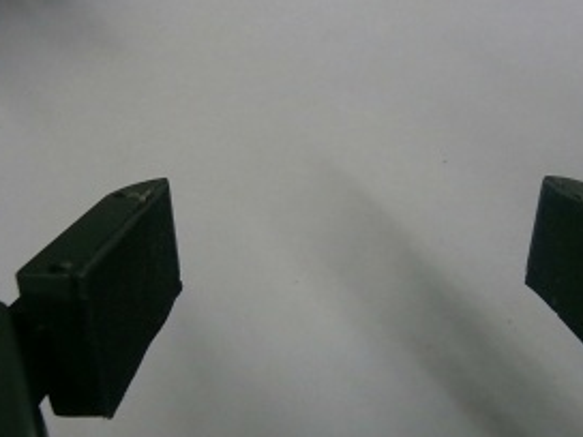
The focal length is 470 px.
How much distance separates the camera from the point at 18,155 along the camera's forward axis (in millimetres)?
218

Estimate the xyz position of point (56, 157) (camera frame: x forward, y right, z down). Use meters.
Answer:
(0.211, -0.103, -0.027)

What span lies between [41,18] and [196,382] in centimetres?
22.2

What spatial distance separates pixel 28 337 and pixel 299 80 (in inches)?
5.97

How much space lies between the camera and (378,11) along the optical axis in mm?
202

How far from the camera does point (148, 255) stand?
0.291 feet

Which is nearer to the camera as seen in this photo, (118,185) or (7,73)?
(118,185)

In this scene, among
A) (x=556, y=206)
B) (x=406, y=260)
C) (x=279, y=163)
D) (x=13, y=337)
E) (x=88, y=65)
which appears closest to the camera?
(x=13, y=337)

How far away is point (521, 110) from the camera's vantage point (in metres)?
0.16

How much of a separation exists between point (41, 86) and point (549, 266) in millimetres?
238

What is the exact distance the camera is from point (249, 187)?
0.18 meters

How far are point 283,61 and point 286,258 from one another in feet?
0.30

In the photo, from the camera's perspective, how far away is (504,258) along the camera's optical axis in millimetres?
142

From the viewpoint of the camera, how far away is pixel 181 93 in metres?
0.21

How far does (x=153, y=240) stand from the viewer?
91 mm

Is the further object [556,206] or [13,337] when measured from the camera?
[556,206]

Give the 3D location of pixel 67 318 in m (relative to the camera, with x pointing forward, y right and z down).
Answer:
(0.069, -0.032, 0.014)

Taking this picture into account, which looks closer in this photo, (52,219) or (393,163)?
(393,163)

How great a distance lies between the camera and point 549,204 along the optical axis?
0.09m

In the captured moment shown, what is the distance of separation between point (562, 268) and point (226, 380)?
0.10 m

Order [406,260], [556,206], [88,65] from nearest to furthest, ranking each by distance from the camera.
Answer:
[556,206], [406,260], [88,65]

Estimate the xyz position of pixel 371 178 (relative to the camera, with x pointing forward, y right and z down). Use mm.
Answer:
(166, 29, -14)

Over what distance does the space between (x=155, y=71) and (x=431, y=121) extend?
0.424ft
